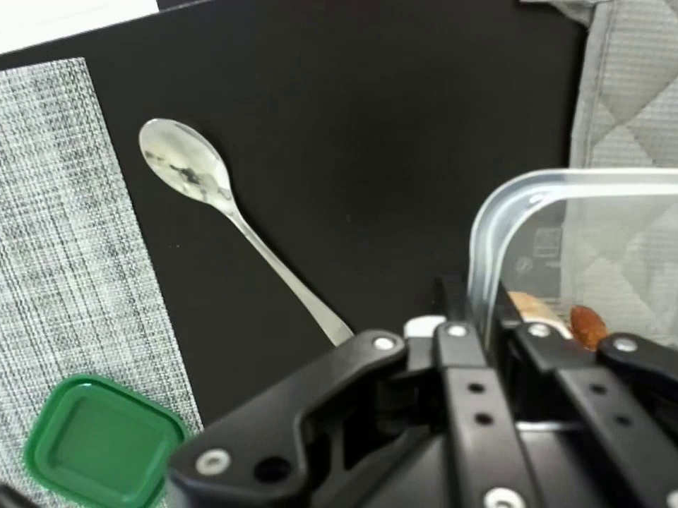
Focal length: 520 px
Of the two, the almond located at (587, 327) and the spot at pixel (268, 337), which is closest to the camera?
almond located at (587, 327)

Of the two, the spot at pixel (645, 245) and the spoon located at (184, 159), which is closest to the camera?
spot at pixel (645, 245)

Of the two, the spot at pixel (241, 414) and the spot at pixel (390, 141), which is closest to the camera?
spot at pixel (241, 414)

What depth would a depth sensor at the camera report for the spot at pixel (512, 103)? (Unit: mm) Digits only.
282

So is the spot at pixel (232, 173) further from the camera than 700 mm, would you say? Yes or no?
no

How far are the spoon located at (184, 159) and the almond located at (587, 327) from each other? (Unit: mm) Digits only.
215

